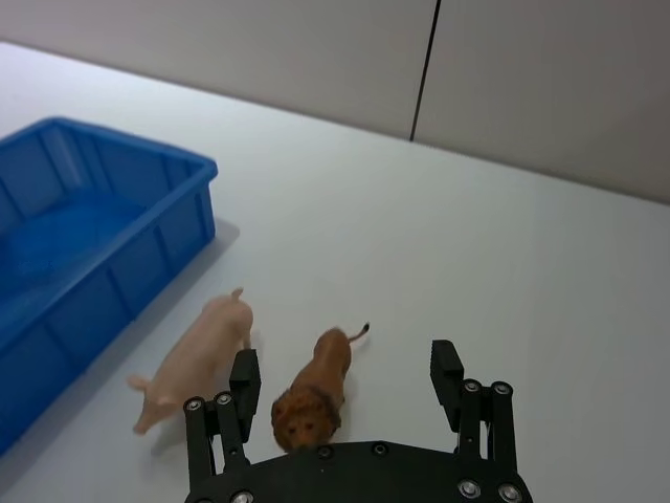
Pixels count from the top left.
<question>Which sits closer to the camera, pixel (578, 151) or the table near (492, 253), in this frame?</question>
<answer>The table near (492, 253).</answer>
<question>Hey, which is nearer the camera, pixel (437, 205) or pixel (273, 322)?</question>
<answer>Pixel (273, 322).</answer>
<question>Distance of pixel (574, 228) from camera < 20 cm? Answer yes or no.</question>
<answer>No.</answer>
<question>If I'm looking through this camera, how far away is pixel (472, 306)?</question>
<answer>32.9 cm.</answer>
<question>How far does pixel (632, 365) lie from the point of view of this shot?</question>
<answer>29.4 cm.</answer>
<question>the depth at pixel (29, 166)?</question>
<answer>35.5 cm.</answer>
